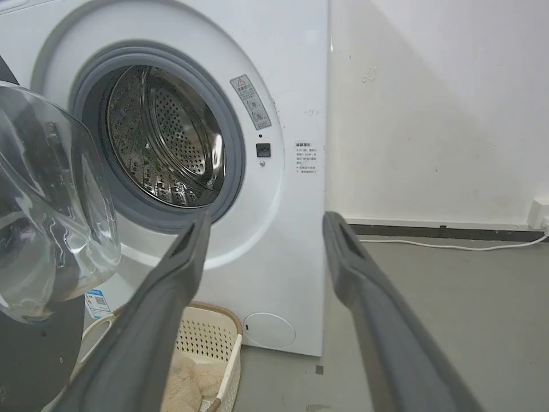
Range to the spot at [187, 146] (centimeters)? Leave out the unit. 86.1
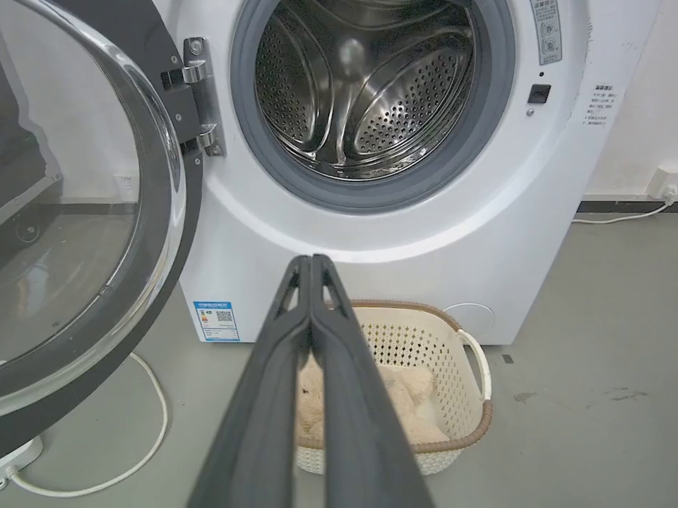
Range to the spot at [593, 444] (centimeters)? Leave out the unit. 56.3
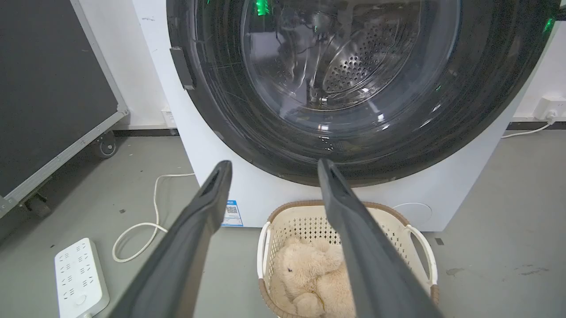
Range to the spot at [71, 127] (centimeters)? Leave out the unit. 79.5
